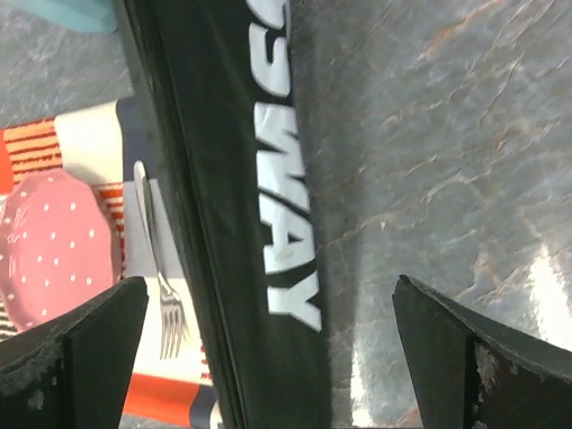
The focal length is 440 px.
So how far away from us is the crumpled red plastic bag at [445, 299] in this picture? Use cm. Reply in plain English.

I don't see any crumpled red plastic bag in this image.

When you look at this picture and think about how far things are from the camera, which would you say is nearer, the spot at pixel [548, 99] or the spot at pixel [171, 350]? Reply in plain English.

It looks like the spot at pixel [548, 99] is nearer.

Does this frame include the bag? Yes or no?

yes

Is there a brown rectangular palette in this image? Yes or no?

no

